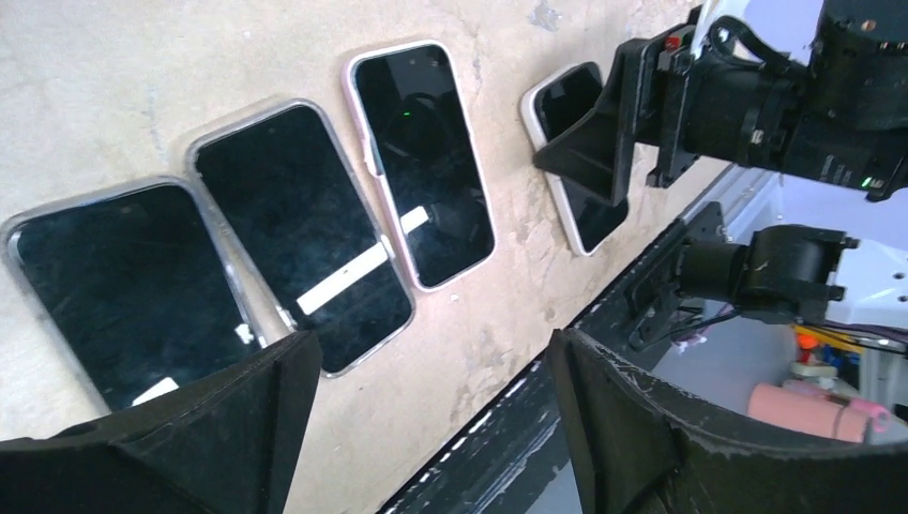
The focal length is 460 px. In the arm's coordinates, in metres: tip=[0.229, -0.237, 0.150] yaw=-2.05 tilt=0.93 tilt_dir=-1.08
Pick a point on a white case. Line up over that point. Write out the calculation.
White case: at (369, 152)
Spot straight below the gripper: (299, 284)
Error right in the image ≈ 0.043 m
Error up in the image ≈ 0.075 m
Image right, in the arm's axes = (cos(yaw), sin(yaw)) = (cos(-2.05), sin(-2.05)) = (-0.461, -0.887)
Image up, in the arm's axes = (-sin(yaw), cos(yaw)) = (0.887, -0.461)
Move = error right * image right + error up * image up = 0.043 * (-0.461, -0.887) + 0.075 * (0.887, -0.461) = (0.047, -0.073) m
Goal = tip + move = (0.229, -0.237) + (0.047, -0.073) = (0.276, -0.310) m
Length of the move = sqrt(0.047^2 + (-0.073)^2) = 0.087 m
Lined up to begin with (within 0.02 m)? 0.087 >= 0.02, so no
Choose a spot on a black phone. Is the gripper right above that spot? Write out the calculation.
Black phone: at (272, 166)
Spot straight below the gripper: (299, 284)
Error right in the image ≈ -0.013 m
Error up in the image ≈ 0.063 m
Image right, in the arm's axes = (cos(yaw), sin(yaw)) = (cos(-2.05), sin(-2.05)) = (-0.461, -0.887)
Image up, in the arm's axes = (-sin(yaw), cos(yaw)) = (0.887, -0.461)
Move = error right * image right + error up * image up = -0.013 * (-0.461, -0.887) + 0.063 * (0.887, -0.461) = (0.062, -0.018) m
Goal = tip + move = (0.229, -0.237) + (0.062, -0.018) = (0.291, -0.255) m
Length of the move = sqrt(0.062^2 + (-0.018)^2) = 0.065 m
Lined up (within 0.02 m)? 0.065 >= 0.02, so no
